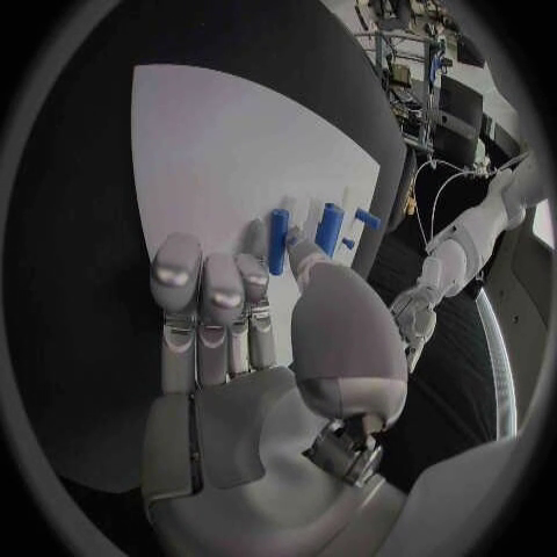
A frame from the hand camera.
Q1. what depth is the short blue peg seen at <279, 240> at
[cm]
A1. approximately 13.7 cm

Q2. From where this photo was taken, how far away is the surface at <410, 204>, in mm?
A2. approximately 1349 mm

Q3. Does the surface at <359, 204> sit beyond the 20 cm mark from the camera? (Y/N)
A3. Y

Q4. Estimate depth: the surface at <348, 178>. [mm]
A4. approximately 192 mm

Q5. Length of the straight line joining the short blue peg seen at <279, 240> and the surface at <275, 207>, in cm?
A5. approximately 2.5 cm

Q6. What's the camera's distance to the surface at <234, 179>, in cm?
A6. approximately 10.1 cm

